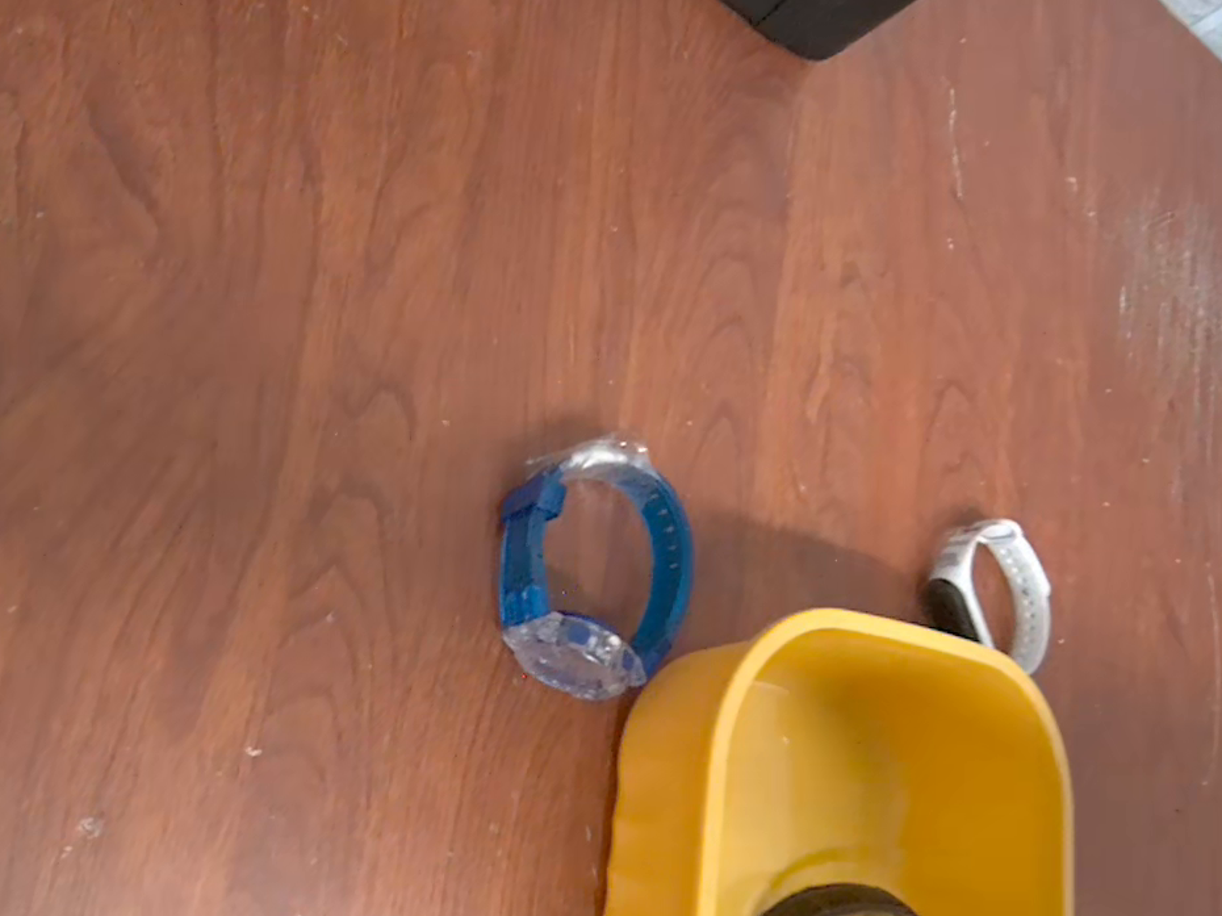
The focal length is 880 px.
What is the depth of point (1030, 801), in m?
0.317
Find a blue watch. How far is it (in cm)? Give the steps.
Pixel: (568, 648)
Edges: (596, 439), (596, 699)
Apparent span = 699 - 439 = 260 px
True span ≈ 7.8 cm
Distance from the camera = focal length · true span / apparent span = 880 · 7.8 / 260 = 26.4 cm
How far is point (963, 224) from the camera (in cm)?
42.3
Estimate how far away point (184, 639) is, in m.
0.245
